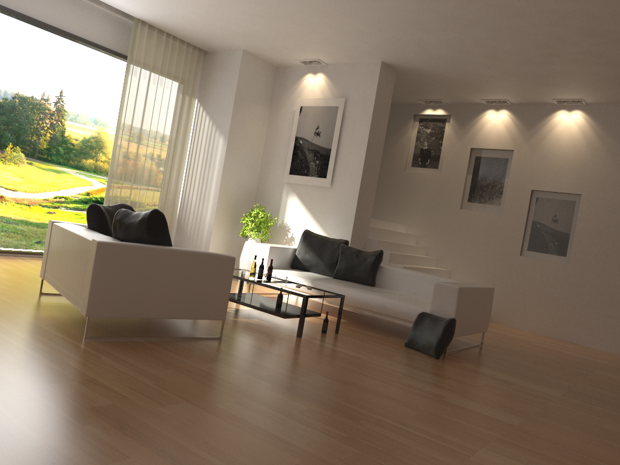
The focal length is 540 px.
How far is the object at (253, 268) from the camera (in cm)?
613.2
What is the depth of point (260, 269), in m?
6.040
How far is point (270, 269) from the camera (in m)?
6.082
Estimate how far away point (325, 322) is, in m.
5.772
